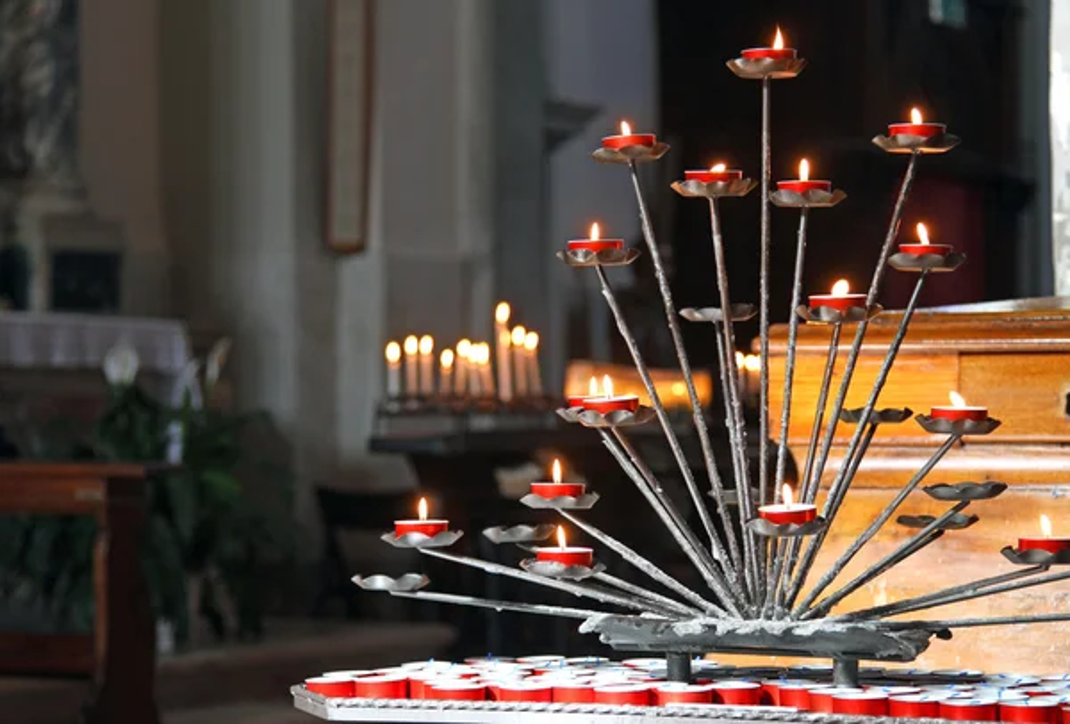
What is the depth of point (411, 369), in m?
14.471
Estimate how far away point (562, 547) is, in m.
4.049
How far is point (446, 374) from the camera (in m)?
13.844
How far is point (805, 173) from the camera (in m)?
3.870
